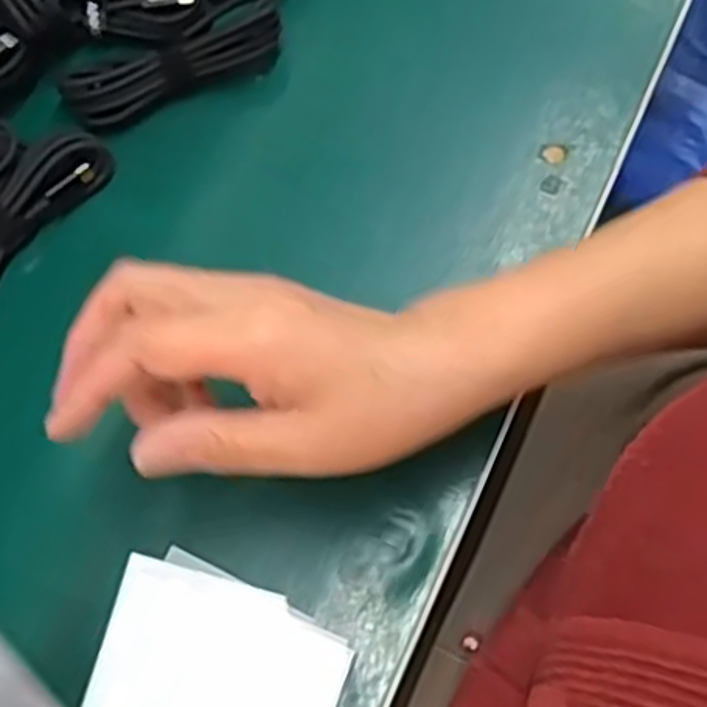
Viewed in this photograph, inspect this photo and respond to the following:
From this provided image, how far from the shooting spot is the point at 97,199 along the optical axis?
1.552 feet

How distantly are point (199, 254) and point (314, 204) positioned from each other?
0.06 metres

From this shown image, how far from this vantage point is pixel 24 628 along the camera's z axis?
1.521 feet

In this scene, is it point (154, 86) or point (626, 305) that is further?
point (154, 86)

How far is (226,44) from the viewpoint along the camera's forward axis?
1.534 feet

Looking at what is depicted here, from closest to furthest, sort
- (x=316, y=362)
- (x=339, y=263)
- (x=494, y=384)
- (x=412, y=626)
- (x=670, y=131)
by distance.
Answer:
(x=316, y=362) < (x=494, y=384) < (x=412, y=626) < (x=339, y=263) < (x=670, y=131)

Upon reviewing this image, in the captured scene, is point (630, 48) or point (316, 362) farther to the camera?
point (630, 48)

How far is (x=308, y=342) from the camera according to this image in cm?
31.7

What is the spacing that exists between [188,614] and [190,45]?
0.27 m

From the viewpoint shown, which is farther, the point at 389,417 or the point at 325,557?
the point at 325,557

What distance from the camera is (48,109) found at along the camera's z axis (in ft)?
1.62

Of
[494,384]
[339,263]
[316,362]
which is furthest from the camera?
[339,263]

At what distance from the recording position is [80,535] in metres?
0.48

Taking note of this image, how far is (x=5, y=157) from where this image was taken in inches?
17.60

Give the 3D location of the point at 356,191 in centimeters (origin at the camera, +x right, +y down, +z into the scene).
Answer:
(0.1, -7.9, 47.8)

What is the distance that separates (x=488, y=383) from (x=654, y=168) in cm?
84.4

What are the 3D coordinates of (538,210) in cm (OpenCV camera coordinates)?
(8.5, -6.6, 45.7)

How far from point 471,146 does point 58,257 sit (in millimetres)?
211

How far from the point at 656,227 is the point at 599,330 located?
2.18 inches

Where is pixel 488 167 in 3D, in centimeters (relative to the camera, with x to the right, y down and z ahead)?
(6.4, -8.9, 47.3)

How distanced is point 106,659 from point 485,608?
0.20 metres

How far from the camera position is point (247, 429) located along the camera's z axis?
0.32 metres

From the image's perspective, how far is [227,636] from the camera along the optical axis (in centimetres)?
39.6
